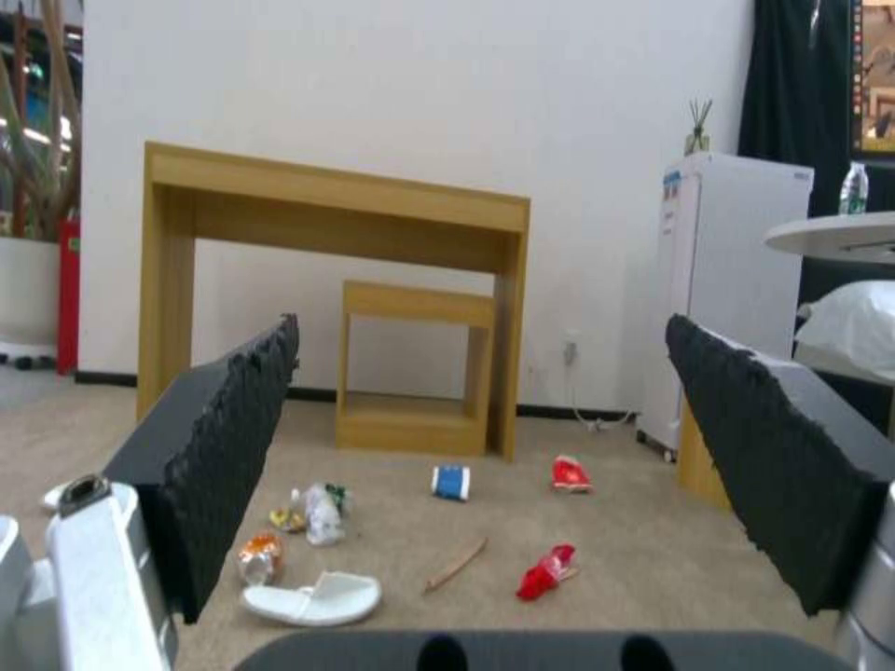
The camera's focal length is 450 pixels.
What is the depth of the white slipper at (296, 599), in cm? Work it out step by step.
Actual size ≈ 25.5 cm
Edges: (241, 599), (379, 599)
Size in the image = 379 − 241 = 138 px
Distance from the camera = focal length × actual size / size in the image = 450 × 25.5 / 138 = 83.2 cm
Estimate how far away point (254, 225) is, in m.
1.834
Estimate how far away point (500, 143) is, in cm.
226.4
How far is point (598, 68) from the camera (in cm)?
231.0
